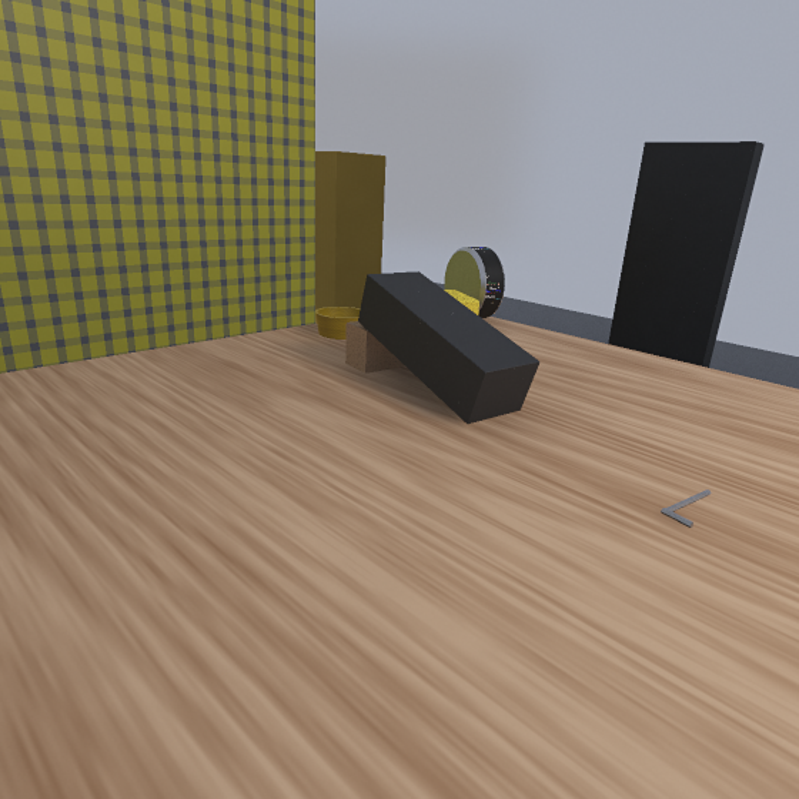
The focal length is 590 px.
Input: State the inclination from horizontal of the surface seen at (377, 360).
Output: 90°
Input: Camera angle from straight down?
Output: 69°
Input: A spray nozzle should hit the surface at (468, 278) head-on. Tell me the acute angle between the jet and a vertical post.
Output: 90°
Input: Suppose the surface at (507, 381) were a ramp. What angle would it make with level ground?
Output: 74°
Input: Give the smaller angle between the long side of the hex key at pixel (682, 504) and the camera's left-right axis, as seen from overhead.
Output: 34°
